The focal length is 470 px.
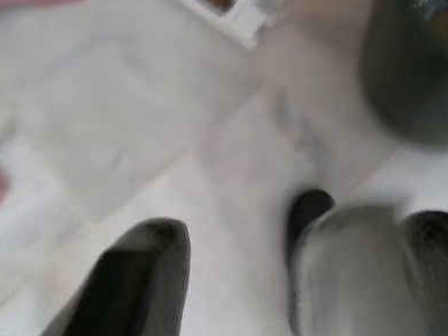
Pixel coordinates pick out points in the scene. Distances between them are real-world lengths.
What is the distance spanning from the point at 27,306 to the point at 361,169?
19.32 inches

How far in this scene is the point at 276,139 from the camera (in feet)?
2.168

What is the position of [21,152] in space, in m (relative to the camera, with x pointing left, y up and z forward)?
(0.289, 0.022, 0.706)

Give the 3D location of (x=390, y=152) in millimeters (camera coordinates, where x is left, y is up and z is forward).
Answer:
(-231, 22, 641)

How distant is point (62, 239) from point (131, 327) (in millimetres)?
641

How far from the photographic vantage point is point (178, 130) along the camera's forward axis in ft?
2.229

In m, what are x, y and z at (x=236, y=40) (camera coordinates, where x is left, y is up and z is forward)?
(-0.020, 0.186, 0.699)

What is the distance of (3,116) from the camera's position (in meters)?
0.727

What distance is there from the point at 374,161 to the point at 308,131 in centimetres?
10.0

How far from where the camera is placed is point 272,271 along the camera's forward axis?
620 millimetres

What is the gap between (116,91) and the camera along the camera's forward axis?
70.5 centimetres

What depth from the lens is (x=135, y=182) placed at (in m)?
0.669

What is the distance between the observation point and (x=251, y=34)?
696mm

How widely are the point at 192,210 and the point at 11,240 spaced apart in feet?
0.840

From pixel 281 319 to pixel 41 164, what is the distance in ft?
1.313

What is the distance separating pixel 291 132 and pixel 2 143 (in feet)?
1.369

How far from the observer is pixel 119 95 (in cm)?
70.2

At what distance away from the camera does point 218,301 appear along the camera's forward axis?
0.618 meters
